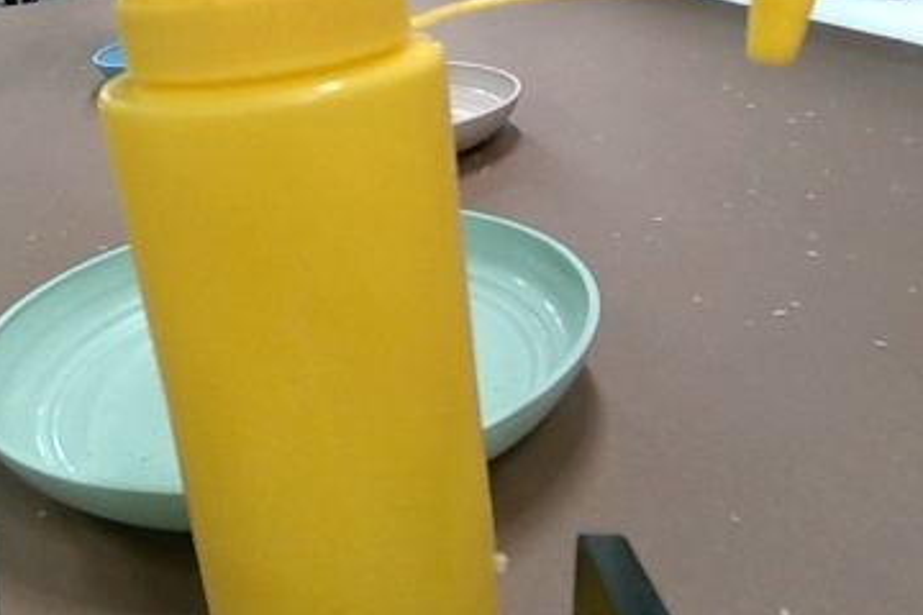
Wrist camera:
Q1. nearest to the jaws — the yellow squeeze bottle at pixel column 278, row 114 or the mint-green plate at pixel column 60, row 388?
A1. the yellow squeeze bottle

